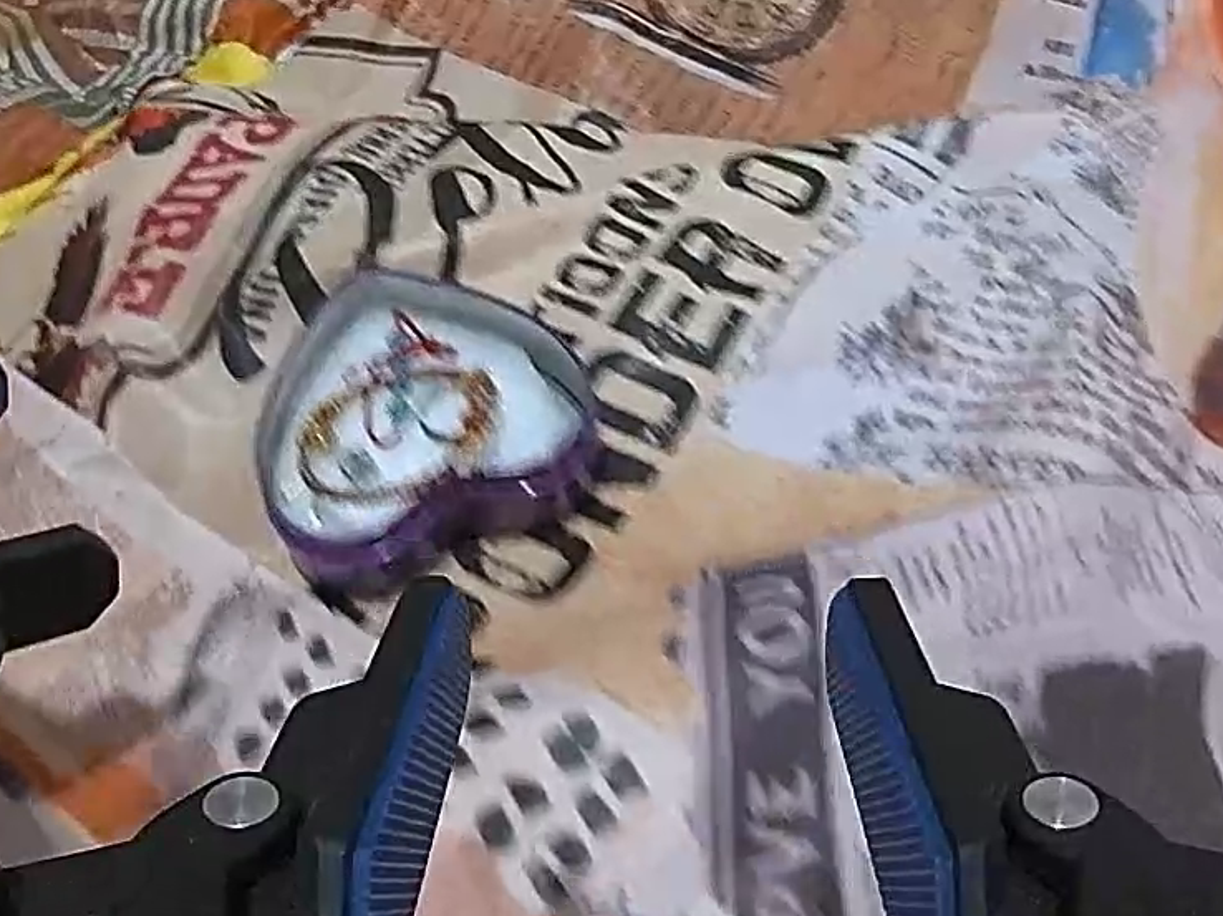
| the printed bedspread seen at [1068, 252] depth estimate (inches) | 14.1 |
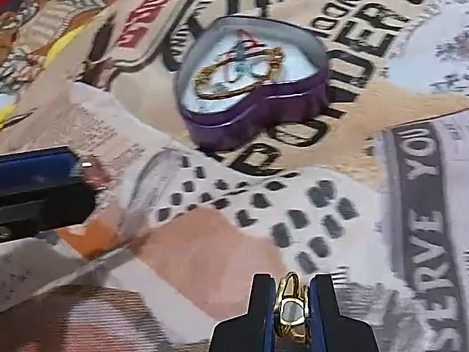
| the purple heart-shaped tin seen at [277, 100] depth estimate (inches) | 9.6 |
